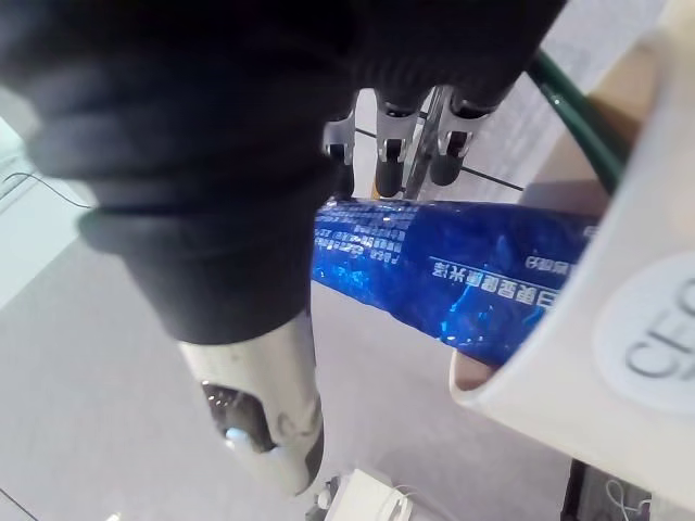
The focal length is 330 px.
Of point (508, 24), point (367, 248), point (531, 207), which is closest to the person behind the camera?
point (508, 24)

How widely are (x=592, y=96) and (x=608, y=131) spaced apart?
0.011 meters

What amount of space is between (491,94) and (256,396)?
0.089 metres

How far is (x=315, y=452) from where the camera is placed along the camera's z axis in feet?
0.271

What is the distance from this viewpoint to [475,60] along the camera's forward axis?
0.204 feet

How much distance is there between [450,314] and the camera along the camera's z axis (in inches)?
3.50

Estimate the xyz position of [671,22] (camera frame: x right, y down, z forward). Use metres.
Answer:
(0.070, -0.052, 0.066)

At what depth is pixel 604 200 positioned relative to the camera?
76 millimetres

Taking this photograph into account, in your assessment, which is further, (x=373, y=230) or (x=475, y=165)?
(x=475, y=165)

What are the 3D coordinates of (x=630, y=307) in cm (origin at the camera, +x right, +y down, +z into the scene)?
(5.0, 0.6, 5.6)

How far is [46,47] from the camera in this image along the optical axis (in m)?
0.039

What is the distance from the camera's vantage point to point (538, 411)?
0.069 m

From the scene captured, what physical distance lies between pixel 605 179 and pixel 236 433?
0.092m

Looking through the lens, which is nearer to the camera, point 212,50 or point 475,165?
point 212,50

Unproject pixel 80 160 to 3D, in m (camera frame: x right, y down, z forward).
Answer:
(-0.035, -0.015, 0.045)

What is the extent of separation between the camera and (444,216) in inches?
3.61

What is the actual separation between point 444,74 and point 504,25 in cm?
1.3

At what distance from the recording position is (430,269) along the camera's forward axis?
9.3cm

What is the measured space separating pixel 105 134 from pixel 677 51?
0.100 metres

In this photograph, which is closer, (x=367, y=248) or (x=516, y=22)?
(x=516, y=22)

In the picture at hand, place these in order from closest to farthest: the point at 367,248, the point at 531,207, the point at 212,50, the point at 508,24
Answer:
1. the point at 212,50
2. the point at 508,24
3. the point at 531,207
4. the point at 367,248

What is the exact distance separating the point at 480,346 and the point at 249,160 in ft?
0.228

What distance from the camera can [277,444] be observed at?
7.1 cm
